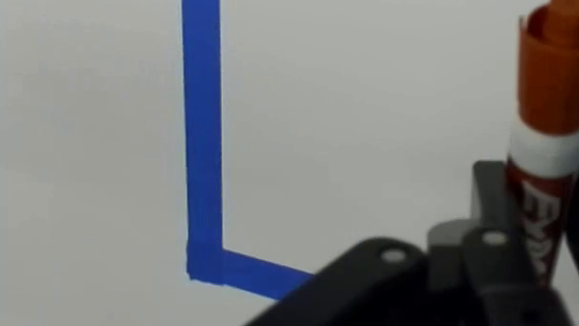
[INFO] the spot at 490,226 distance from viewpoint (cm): 12.9
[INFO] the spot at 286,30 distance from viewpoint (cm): 34.7
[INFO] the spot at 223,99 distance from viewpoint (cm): 38.1
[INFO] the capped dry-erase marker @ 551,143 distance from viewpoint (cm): 13.5
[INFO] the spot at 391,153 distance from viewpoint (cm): 34.1
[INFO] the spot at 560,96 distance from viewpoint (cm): 12.5
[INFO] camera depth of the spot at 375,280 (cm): 11.3
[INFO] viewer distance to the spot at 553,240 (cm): 15.6
